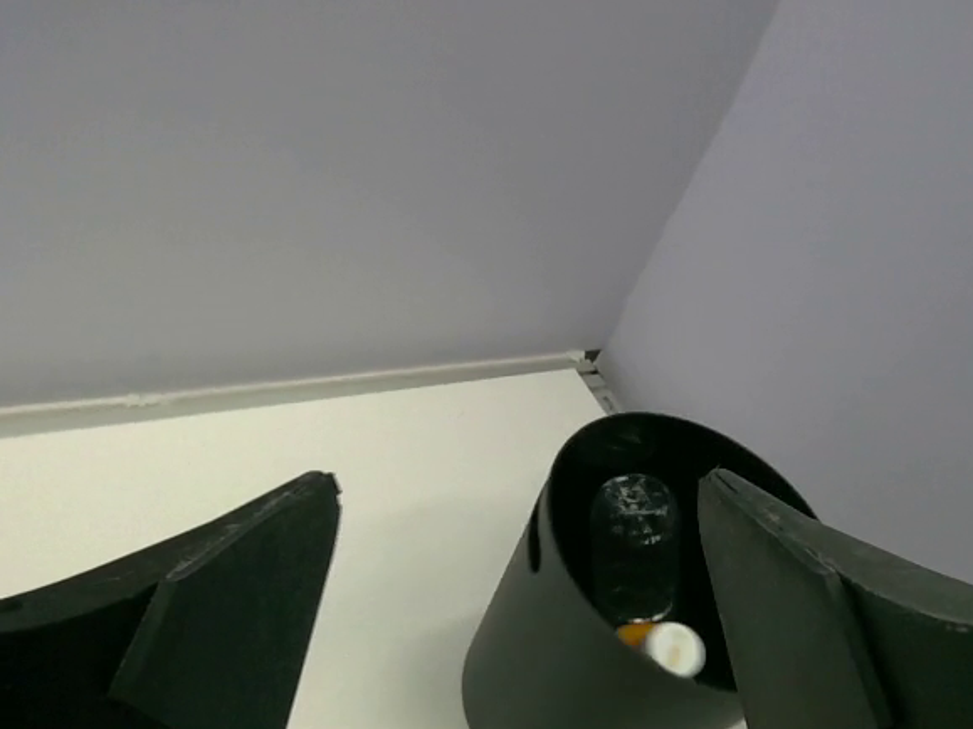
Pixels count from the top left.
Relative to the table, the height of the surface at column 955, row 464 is 26 centimeters.
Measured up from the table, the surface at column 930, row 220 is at 39 centimeters.
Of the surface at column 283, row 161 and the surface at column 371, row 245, the surface at column 371, row 245 is lower.
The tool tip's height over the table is 42 centimeters.
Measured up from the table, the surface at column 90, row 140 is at 26 centimeters.
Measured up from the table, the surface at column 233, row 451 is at 0 centimeters.
